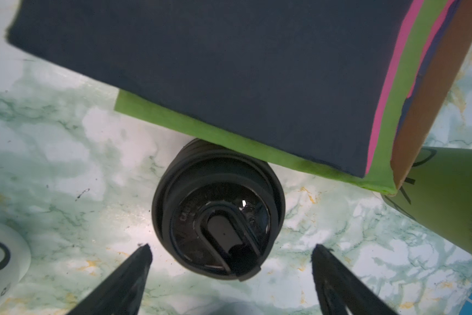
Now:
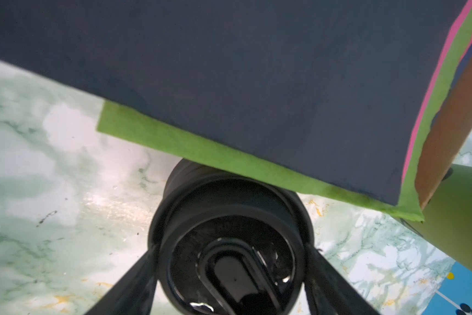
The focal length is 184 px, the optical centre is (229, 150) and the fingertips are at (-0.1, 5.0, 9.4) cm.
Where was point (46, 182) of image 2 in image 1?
[83, 166]
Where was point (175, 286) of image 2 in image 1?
[177, 244]
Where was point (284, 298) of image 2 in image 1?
[262, 247]
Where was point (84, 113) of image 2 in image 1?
[110, 113]
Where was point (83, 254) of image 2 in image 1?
[108, 225]
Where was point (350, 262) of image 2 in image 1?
[353, 253]
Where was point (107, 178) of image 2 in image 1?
[126, 163]
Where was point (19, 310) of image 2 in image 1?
[60, 269]
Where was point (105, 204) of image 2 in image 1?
[124, 185]
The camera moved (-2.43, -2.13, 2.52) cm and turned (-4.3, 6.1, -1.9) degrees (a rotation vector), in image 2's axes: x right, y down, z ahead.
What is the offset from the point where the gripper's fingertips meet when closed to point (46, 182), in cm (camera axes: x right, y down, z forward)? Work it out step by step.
Match in image 1: (83, 166)
Lens distortion: small
Without the rotation = (83, 166) rotated by (4.3, -6.1, 1.9) degrees = (48, 147)
Shift in y = 147 − 182 = -35 px
Pixels from centre = 147 − 150 = -3 px
Depth = (focal length × move down − pixels from centre × move ahead) / shift = (184 × (-2.13) − (-3) × 2.52) / (-35) = (-391.92 − (-7.56)) / (-35) = -384.36 / (-35) = 11.0 cm
Right of the camera ≈ -11.1 cm
Down from the camera ≈ 1.8 cm
From the fingertips = (right, down, depth) − fingertips = (-11.1, 1.8, 11.0) − (-0.1, 5.0, 9.4) = (-11.0, -3.2, 1.6) cm
Between the fingers? no
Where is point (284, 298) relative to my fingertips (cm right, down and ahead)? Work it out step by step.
Match in image 1: (262, 247)
Lens distortion: small
Without the rotation = (262, 247) rotated by (4.3, -6.1, 1.9) degrees = (238, 230)
Shift in y = 230 − 298 = -68 px
Pixels from centre = 230 − 150 = 80 px
Depth = (focal length × move down − pixels from centre × move ahead) / shift = (184 × (-2.13) − 80 × 2.52) / (-68) = (-391.92 − 201.6) / (-68) = -593.52 / (-68) = 8.7 cm
Right of the camera ≈ 2.6 cm
Down from the camera ≈ 6.6 cm
From the fingertips = (right, down, depth) − fingertips = (2.6, 6.6, 8.7) − (-0.1, 5.0, 9.4) = (2.7, 1.6, -0.7) cm
Between the fingers? maybe
